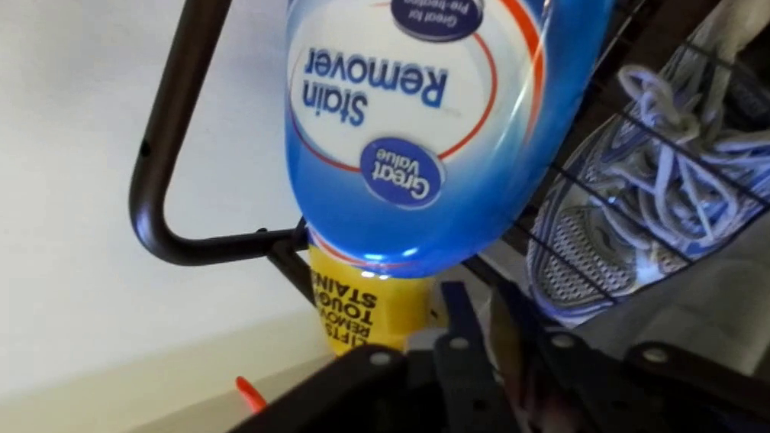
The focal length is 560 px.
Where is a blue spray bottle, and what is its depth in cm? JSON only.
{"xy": [441, 59], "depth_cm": 17.1}
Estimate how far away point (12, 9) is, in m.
0.448
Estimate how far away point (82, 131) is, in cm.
55.8
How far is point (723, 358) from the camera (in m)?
0.134
